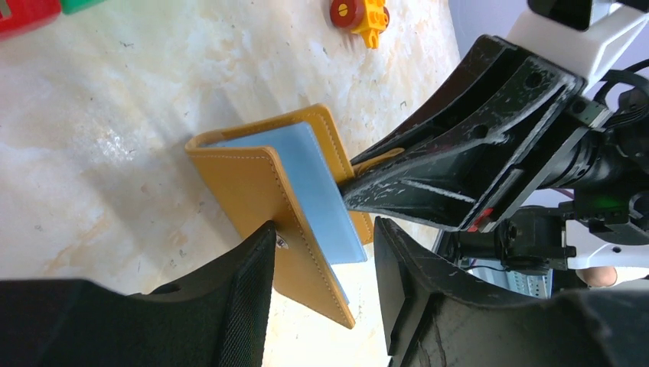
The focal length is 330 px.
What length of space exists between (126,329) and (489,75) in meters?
0.193

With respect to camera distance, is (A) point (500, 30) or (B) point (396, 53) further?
(A) point (500, 30)

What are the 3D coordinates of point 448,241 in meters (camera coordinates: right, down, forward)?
(0.174, 0.086, 0.486)

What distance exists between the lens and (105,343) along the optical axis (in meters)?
0.037

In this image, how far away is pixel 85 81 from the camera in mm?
141

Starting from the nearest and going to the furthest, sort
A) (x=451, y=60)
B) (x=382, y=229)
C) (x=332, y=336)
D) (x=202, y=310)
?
(x=202, y=310) → (x=382, y=229) → (x=332, y=336) → (x=451, y=60)

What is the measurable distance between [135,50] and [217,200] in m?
0.086

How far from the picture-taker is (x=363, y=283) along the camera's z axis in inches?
12.46

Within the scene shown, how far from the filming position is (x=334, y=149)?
168 millimetres

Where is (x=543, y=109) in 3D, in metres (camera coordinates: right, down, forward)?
(0.103, -0.036, 0.158)

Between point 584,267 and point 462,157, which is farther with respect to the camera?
point 584,267

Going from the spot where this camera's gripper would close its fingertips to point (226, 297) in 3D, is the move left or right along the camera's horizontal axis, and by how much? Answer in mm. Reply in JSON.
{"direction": "left", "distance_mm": 23}

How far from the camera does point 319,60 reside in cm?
27.0

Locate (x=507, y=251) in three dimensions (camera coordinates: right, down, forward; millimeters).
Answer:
(240, 92, 443)

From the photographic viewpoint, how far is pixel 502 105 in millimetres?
162

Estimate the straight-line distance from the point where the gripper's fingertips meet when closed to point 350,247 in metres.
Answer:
0.027

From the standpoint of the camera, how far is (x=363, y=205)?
0.599 ft

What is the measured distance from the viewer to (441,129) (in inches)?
7.40

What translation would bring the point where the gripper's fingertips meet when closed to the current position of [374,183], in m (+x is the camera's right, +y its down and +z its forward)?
(0.023, -0.020, 0.024)

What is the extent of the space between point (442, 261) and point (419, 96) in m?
0.375

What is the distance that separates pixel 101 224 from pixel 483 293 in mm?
153

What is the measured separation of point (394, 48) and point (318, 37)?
0.143 meters

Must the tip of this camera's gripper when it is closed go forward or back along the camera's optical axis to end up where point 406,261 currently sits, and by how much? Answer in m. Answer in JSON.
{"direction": "back", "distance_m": 0.054}

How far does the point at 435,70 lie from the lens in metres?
0.487

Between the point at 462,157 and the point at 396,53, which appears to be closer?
the point at 462,157

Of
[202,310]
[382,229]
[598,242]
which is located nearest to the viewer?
[202,310]
